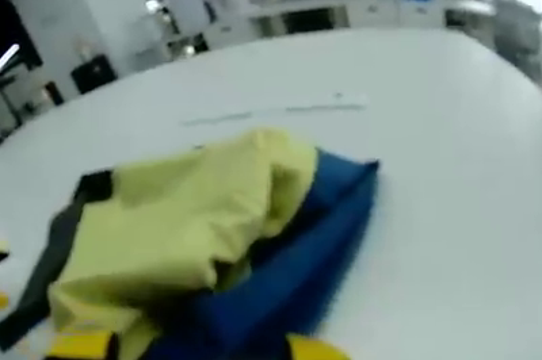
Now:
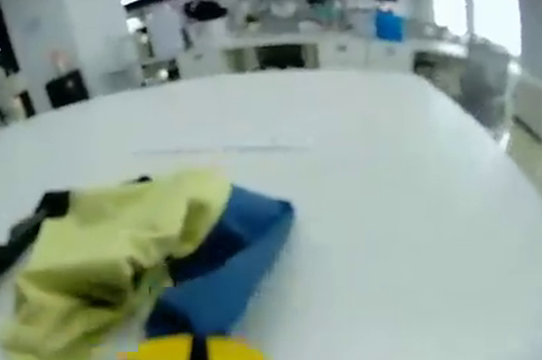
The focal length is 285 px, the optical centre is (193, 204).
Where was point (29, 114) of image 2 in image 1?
[58, 103]
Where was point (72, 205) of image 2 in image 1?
[116, 185]
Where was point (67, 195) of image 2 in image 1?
[108, 175]
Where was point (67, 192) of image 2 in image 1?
[107, 172]
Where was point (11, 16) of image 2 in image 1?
[26, 12]
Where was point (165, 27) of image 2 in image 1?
[187, 4]
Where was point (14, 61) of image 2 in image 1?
[35, 55]
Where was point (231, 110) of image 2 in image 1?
[276, 72]
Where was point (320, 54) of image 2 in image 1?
[350, 16]
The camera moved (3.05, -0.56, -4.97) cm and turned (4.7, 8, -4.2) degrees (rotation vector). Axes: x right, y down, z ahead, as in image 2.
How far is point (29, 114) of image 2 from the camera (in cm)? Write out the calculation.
Same point in image 1: (58, 103)
Lens distortion: too large to triangulate
Depth by eye: about 302.8 cm
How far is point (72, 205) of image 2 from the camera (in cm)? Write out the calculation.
Same point in image 1: (116, 185)
Lens distortion: too large to triangulate
Depth by eye: about 38.0 cm
